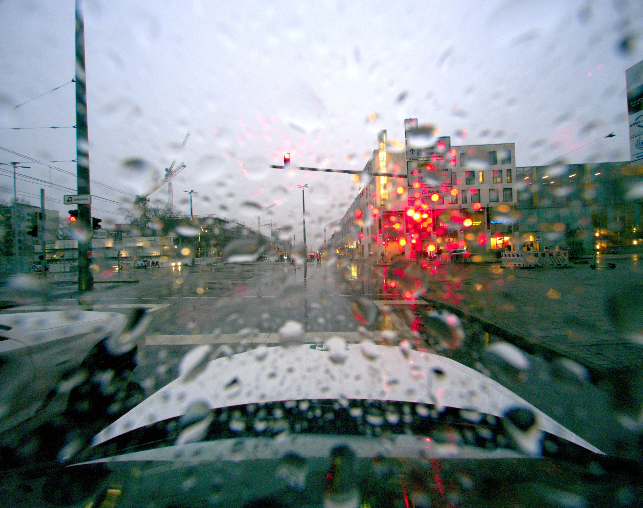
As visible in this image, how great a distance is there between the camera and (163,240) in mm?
69525

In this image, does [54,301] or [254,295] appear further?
[254,295]

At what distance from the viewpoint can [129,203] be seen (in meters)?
11.8

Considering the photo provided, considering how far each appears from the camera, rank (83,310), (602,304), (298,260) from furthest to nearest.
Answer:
(298,260), (602,304), (83,310)

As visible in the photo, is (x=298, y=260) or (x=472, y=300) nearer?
(x=472, y=300)

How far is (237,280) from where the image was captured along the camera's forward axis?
1367cm

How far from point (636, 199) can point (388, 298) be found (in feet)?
235

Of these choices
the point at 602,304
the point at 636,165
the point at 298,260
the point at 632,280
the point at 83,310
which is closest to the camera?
the point at 83,310

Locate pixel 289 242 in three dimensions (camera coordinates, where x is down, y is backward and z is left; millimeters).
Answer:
(-1608, -40381, 6094)

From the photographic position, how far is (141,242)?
6727 cm

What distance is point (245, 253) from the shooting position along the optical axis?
7480 centimetres

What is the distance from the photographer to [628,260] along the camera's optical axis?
18.2 m

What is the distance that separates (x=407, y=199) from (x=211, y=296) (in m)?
9.37

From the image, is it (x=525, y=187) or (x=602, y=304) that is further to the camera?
(x=525, y=187)

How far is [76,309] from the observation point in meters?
2.52

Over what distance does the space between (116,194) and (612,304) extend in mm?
17991

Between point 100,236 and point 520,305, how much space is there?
53.9 feet

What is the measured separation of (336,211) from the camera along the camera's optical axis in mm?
57116

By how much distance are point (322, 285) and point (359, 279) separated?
46555mm

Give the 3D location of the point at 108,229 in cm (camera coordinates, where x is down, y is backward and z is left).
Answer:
(-109, -1137, 1029)

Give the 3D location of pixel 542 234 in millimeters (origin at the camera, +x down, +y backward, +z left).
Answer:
(-1263, -16971, -15249)

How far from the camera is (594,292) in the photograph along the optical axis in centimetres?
699

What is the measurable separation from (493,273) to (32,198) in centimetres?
2136
